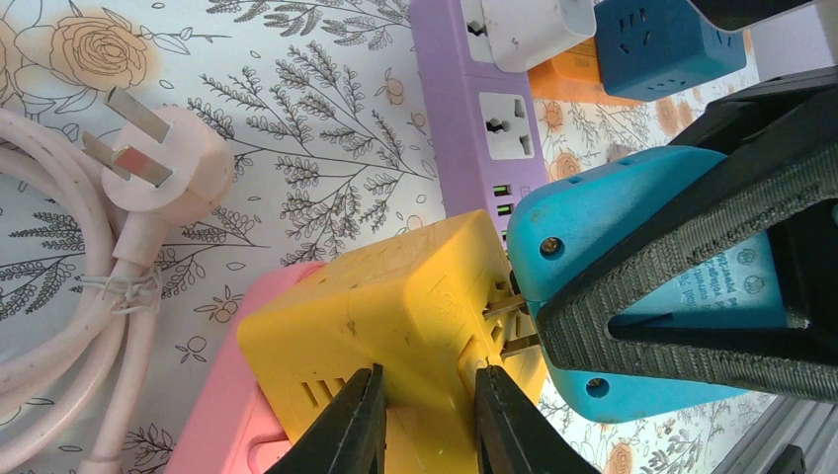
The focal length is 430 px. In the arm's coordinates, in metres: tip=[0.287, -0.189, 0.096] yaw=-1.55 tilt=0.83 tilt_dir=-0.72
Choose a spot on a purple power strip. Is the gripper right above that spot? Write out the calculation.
Purple power strip: pixel (458, 78)
Where the gripper would land: (429, 390)
Offset right in the picture ≈ 0.067 m
Offset up in the picture ≈ 0.125 m
Picture right, in the arm's axes = (cos(yaw), sin(yaw)) = (cos(-1.55), sin(-1.55)) = (0.021, -1.000)
Picture up, in the arm's axes = (-sin(yaw), cos(yaw)) = (1.000, 0.021)
Move = offset right · picture right + offset up · picture up = 0.067 · (0.021, -1.000) + 0.125 · (1.000, 0.021) = (0.126, -0.064) m
Target = tip + move = (0.287, -0.189) + (0.126, -0.064) = (0.413, -0.253) m
Distance to move = √(0.126² + (-0.064)²) = 0.141 m
Lined up (within 0.02 m)? 0.141 ≥ 0.02, so no
